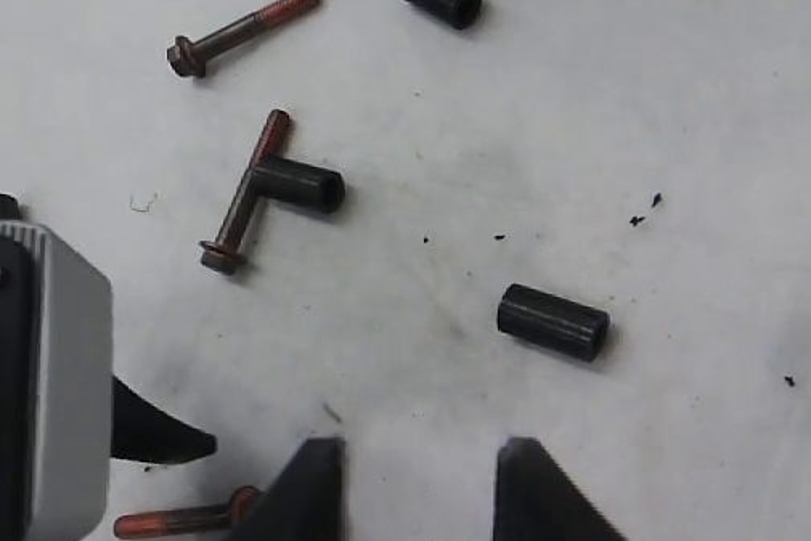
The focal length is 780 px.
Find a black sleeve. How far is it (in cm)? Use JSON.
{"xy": [553, 321], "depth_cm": 26.0}
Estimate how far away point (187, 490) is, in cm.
32.0
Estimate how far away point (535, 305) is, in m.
0.264
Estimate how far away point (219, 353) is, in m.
0.329
